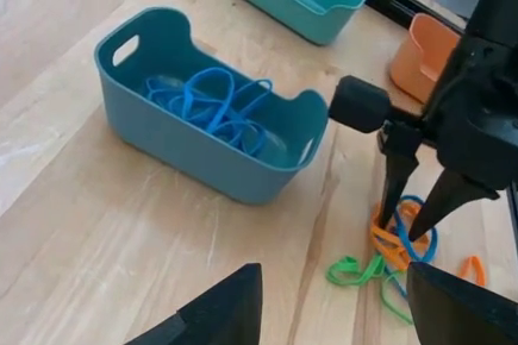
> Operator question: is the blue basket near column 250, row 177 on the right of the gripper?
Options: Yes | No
No
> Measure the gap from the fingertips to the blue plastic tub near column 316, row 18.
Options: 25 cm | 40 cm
40 cm
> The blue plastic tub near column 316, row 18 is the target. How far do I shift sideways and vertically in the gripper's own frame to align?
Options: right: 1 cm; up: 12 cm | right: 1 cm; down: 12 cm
right: 1 cm; up: 12 cm
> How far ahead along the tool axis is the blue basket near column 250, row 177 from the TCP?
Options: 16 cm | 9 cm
16 cm
